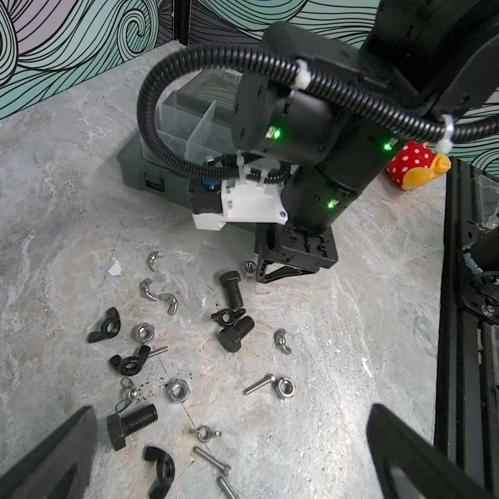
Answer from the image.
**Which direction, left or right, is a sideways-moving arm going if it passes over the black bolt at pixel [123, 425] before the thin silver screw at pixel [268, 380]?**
right

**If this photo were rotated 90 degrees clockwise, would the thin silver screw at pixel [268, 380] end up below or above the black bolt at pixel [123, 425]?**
below

